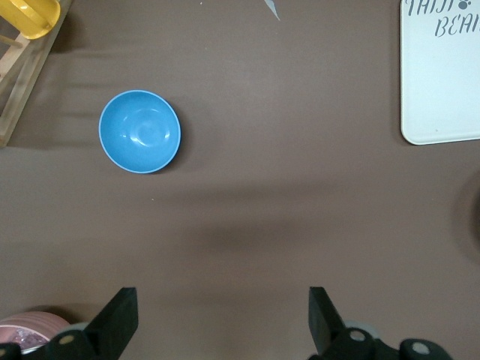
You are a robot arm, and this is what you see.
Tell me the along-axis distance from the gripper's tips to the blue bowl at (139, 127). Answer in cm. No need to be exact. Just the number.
36
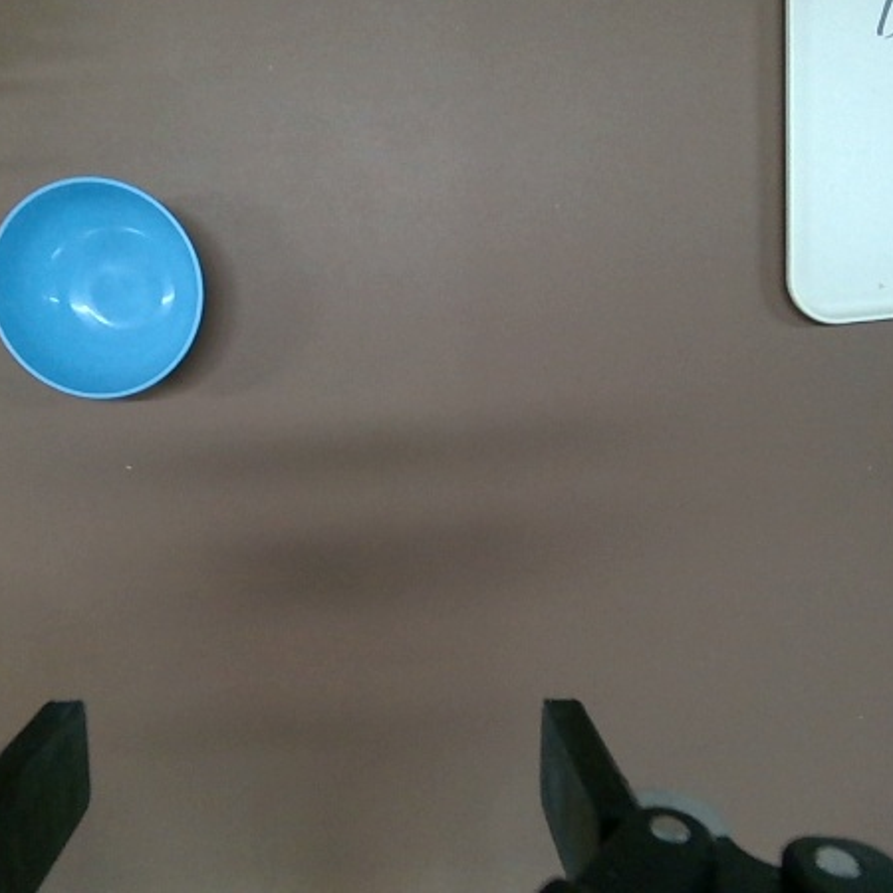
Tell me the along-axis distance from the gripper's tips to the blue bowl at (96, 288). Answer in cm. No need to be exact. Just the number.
36
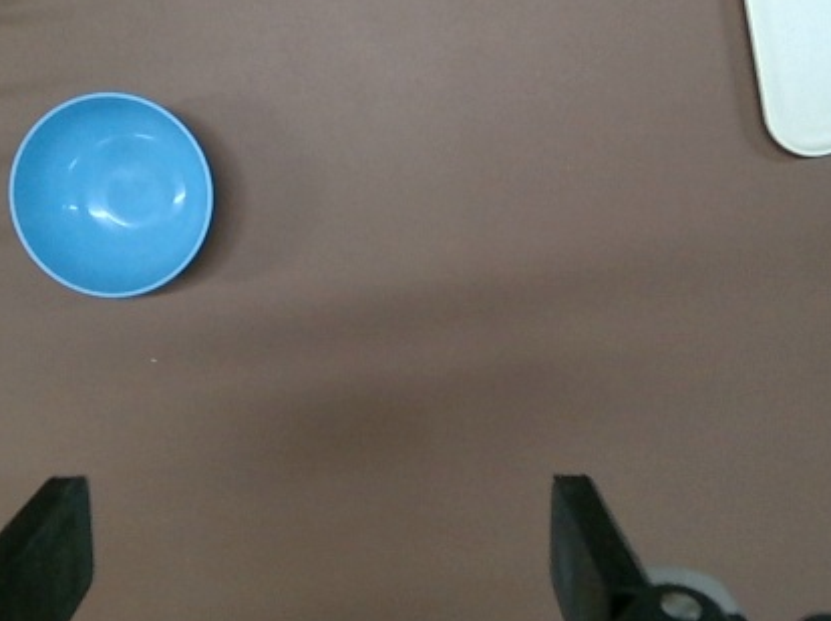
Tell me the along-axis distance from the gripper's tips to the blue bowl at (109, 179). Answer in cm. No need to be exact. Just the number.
39
